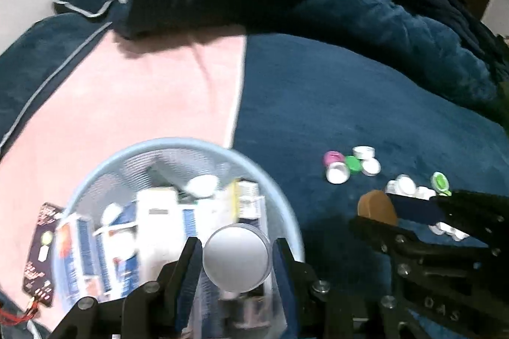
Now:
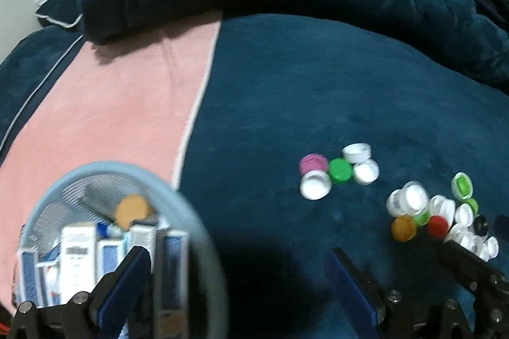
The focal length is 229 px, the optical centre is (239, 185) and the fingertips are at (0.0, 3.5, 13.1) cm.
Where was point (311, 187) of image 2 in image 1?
[335, 174]
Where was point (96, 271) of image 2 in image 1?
[178, 230]
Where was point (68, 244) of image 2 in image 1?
[145, 206]
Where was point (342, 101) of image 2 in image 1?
[348, 114]
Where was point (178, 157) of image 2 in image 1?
[226, 145]
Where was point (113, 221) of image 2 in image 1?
[183, 190]
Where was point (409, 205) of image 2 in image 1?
[402, 191]
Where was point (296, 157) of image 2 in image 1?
[318, 153]
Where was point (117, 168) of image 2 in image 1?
[192, 143]
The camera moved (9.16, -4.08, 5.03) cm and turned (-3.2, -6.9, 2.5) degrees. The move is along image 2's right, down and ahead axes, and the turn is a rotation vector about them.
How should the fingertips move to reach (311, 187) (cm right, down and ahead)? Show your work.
In image 1: (335, 174)
Lens distortion: too large to triangulate
Estimated depth ≈ 23.5 cm
Right of the camera ≈ 7.7 cm
Down from the camera ≈ 0.2 cm
Offset = (right, down, depth) - fingertips = (7.7, 0.2, 23.5) - (0.0, 3.5, 13.1) = (7.7, -3.3, 10.4) cm
Would closing now pinch that exact spot? no
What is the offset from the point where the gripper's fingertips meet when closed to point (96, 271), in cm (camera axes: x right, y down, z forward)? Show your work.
In image 1: (178, 230)
Lens distortion: too large to triangulate
Estimated depth ≈ 15.6 cm
Right of the camera ≈ -12.1 cm
Down from the camera ≈ 7.3 cm
Offset = (right, down, depth) - fingertips = (-12.1, 7.3, 15.6) - (0.0, 3.5, 13.1) = (-12.1, 3.8, 2.5) cm
Would closing now pinch that exact spot? no
